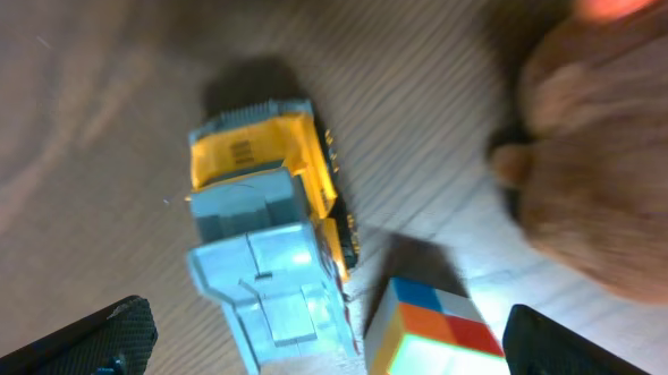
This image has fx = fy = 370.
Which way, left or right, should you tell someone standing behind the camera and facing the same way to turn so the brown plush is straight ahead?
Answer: right
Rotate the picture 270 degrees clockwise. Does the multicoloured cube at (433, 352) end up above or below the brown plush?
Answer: below
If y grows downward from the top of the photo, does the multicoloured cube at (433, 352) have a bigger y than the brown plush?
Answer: yes
